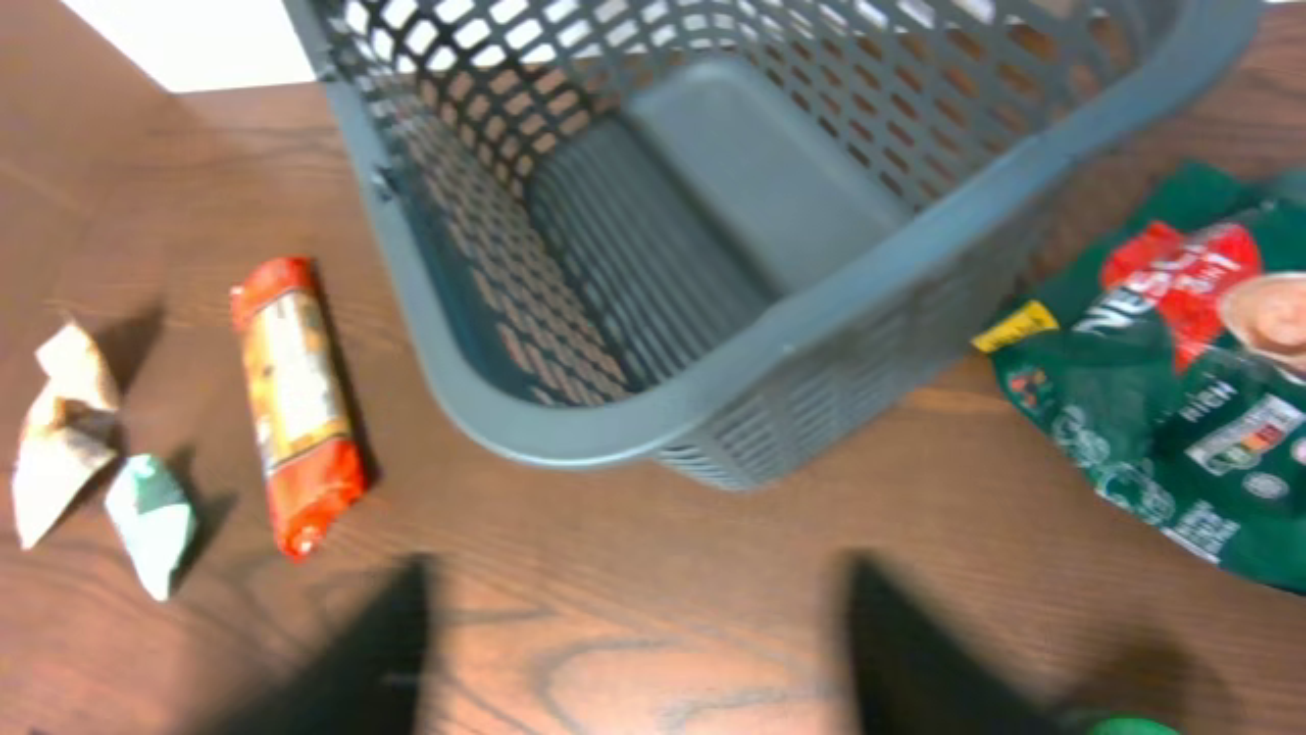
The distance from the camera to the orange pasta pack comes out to 52.9 cm.
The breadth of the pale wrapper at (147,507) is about 6.6 cm.
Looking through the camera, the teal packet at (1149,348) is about 35.0 cm away.
